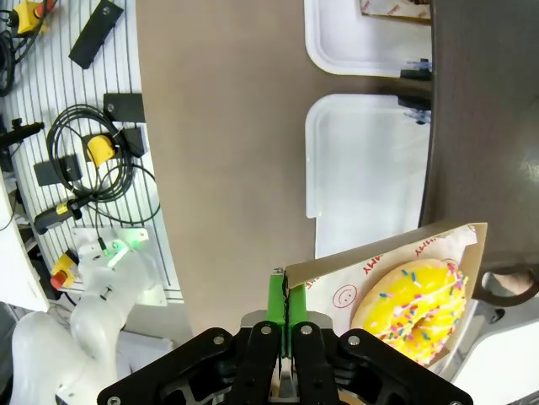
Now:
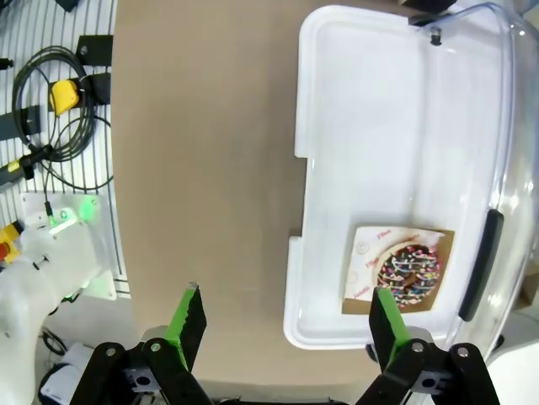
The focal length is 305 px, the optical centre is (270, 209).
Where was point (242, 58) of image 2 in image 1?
[259, 140]
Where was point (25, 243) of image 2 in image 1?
[86, 275]
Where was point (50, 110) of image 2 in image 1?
[87, 160]
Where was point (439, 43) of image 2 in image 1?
[422, 123]
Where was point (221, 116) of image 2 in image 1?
[247, 186]
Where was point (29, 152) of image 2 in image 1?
[73, 196]
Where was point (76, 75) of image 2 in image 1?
[107, 130]
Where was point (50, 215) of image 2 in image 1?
[104, 249]
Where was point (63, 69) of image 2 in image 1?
[93, 125]
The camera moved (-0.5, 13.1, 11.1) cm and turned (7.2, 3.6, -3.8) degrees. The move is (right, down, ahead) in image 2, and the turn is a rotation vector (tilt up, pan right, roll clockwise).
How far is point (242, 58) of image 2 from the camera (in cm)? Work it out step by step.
Same point in image 1: (259, 140)
Lens distortion: too large to triangulate
Estimated depth ≈ 32.8 cm
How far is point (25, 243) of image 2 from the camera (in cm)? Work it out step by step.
Same point in image 1: (86, 275)
Lens distortion: too large to triangulate
Estimated depth ≈ 44.8 cm
